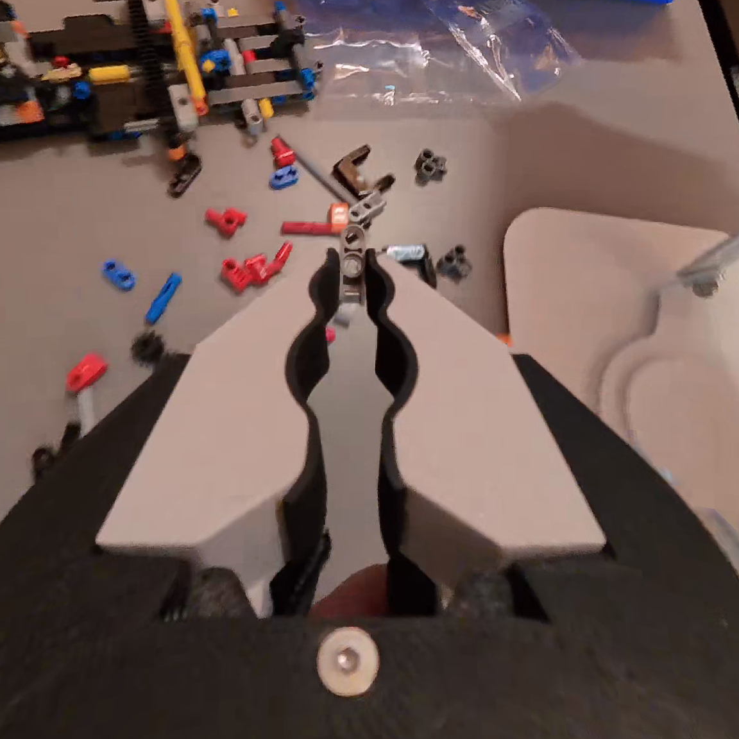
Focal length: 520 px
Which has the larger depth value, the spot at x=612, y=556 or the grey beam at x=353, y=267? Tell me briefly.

I think the grey beam at x=353, y=267.

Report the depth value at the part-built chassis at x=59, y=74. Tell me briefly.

Looks like 21.5cm.

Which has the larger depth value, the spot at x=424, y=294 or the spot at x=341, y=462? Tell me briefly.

My answer is the spot at x=341, y=462.

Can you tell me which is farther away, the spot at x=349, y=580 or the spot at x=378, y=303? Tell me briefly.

The spot at x=349, y=580 lies farther out.

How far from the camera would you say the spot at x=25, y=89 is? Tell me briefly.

19.7cm from the camera.

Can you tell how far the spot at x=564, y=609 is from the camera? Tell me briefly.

Roughly 6.2cm from the viewpoint.

